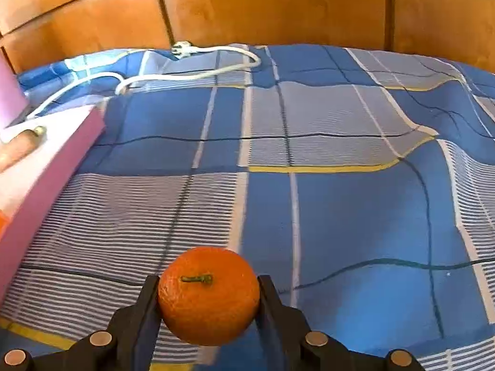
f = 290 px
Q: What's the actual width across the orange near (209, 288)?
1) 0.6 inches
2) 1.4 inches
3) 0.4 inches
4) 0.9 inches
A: 2
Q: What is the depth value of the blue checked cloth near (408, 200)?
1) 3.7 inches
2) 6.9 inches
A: 2
